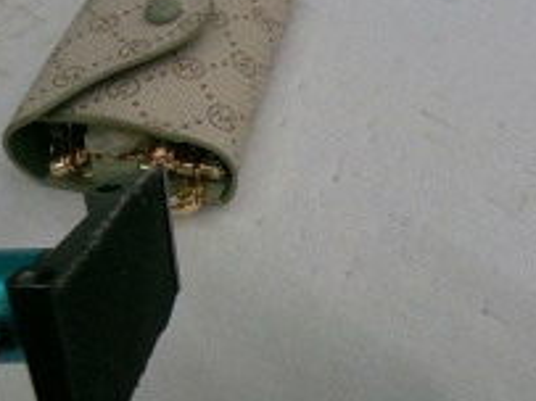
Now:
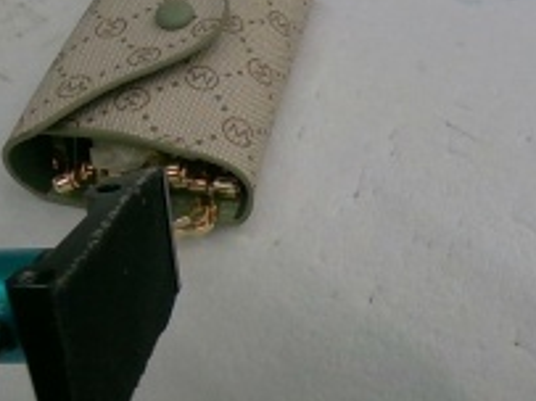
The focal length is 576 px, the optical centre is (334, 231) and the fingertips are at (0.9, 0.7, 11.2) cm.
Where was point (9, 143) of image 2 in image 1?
[8, 130]
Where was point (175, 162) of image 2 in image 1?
[163, 145]
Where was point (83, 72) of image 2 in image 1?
[77, 63]
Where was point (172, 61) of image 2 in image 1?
[161, 53]
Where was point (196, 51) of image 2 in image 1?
[183, 43]
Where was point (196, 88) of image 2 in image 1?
[183, 77]
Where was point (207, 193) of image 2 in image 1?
[194, 175]
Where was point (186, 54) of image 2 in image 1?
[173, 45]
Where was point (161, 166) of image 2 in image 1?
[151, 152]
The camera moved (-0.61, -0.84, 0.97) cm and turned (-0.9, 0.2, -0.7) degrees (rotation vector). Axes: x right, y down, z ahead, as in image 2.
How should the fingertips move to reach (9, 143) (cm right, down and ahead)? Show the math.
Match in image 1: (8, 130)
Lens distortion: small
With the camera's turn undone = (8, 130) rotated by (0.9, -0.2, 0.7) degrees = (6, 116)
Shift in y = 116 - 143 = -27 px
Pixels from centre = 116 - 231 = -115 px
Depth = (focal length * move down - pixels from centre * move ahead) / shift = (576 * (-0.84) - (-115) * 0.97) / (-27) = (-483.84 - (-111.55)) / (-27) = -372.29 / (-27) = 13.8 cm
Right of the camera = (x - centre x) * depth / focal length = (9 - 334) * 13.8 / 576 = -7.8 cm
Down from the camera = (y - centre y) * depth / focal length = (143 - 231) * 13.8 / 576 = -2.1 cm
From the fingertips = (right, down, depth) - fingertips = (-7.8, -2.1, 13.8) - (0.9, 0.7, 11.2) = (-8.7, -2.8, 2.6) cm
Would closing now pinch that exact spot? no
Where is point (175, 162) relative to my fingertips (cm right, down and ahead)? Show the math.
Match in image 1: (163, 145)
Lens distortion: small
With the camera's turn undone = (163, 145) rotated by (0.9, -0.2, 0.7) degrees = (162, 134)
Shift in y = 134 - 162 = -28 px
Pixels from centre = 134 - 231 = -97 px
Depth = (focal length * move down - pixels from centre * move ahead) / shift = (576 * (-0.84) - (-97) * 0.97) / (-28) = (-483.84 - (-94.09)) / (-28) = -389.75 / (-28) = 13.9 cm
Right of the camera = (x - centre x) * depth / focal length = (175 - 334) * 13.9 / 576 = -3.8 cm
Down from the camera = (y - centre y) * depth / focal length = (162 - 231) * 13.9 / 576 = -1.7 cm
From the fingertips = (right, down, depth) - fingertips = (-3.8, -1.7, 13.9) - (0.9, 0.7, 11.2) = (-4.7, -2.4, 2.7) cm
Would closing now pinch that exact spot? no
